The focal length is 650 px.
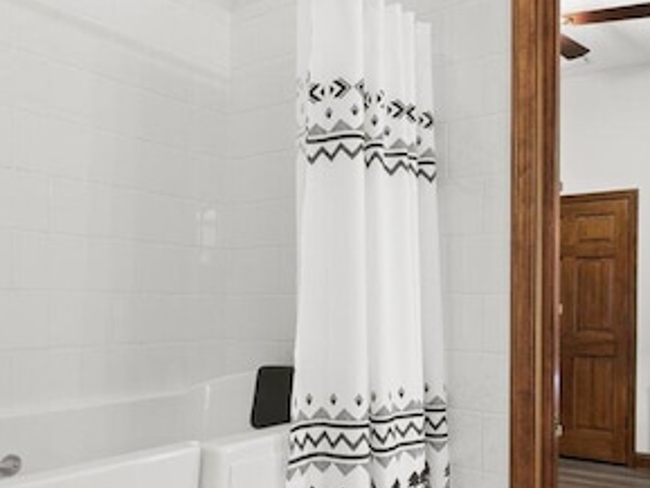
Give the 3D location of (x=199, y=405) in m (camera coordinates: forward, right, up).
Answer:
(2.24, -0.44, -0.57)

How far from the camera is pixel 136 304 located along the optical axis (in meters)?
2.19

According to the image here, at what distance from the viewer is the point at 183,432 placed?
2.22 metres

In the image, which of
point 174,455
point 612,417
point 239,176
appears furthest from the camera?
point 612,417

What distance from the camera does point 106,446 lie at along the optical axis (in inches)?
79.0

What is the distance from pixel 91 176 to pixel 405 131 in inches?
41.0

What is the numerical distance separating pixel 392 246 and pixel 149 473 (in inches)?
29.3

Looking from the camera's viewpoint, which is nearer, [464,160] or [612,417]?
[464,160]

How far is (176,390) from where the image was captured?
2280 millimetres

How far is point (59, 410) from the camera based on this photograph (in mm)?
1901

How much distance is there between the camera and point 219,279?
2.46 meters

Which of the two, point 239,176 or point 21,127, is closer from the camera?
point 21,127

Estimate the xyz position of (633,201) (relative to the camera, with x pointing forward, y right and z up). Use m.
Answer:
(4.04, 1.95, 0.26)

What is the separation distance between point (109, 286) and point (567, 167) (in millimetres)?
3154

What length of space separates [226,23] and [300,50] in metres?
1.01

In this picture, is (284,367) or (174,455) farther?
(284,367)

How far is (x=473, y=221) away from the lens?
172 centimetres

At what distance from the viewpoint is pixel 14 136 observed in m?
1.90

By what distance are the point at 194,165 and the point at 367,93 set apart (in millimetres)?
1014

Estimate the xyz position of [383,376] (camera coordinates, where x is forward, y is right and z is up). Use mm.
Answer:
(1501, 140, -316)

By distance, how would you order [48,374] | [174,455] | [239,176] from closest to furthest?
[174,455], [48,374], [239,176]

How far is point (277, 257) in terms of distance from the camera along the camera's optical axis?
231 cm

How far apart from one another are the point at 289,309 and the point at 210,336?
0.36m
